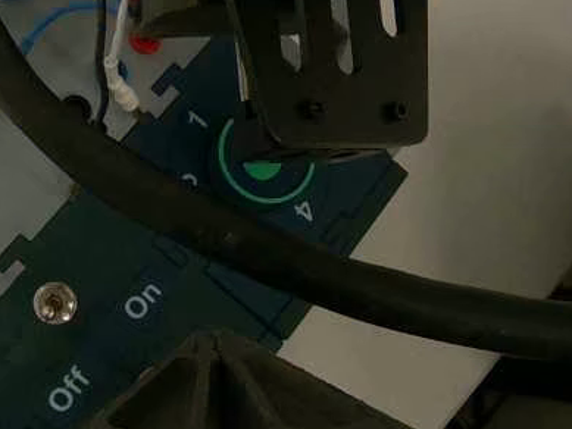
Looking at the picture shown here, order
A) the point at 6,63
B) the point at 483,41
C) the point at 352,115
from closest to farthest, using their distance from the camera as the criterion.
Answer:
1. the point at 6,63
2. the point at 352,115
3. the point at 483,41

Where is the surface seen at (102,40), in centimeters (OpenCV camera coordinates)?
(-7.7, -7.3, 26.2)

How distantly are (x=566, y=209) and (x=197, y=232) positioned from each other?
42.3 cm

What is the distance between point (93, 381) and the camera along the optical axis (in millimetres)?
241

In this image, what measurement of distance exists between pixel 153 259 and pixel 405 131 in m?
0.134

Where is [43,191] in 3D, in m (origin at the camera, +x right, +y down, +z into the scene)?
(-0.097, -0.010, 0.245)

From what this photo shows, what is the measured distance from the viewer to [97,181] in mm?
77

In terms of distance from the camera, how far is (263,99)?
14.1 centimetres

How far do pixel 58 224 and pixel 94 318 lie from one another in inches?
1.60

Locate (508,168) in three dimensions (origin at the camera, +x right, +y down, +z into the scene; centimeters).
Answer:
(13.9, -2.9, 44.1)

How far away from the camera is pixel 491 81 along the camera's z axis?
1.466ft

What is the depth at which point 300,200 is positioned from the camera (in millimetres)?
286

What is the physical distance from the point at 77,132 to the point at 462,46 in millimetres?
401

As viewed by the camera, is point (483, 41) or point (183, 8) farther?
point (483, 41)

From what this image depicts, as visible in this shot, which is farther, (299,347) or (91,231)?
(299,347)

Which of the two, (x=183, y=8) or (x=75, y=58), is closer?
(x=183, y=8)

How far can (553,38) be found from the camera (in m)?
0.472

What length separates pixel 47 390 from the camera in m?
0.234

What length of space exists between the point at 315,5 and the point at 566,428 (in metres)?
0.505

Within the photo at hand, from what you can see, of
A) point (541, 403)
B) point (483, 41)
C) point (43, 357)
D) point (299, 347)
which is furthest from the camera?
point (541, 403)

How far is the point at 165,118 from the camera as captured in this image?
10.58 inches

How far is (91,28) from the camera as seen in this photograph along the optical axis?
0.859ft
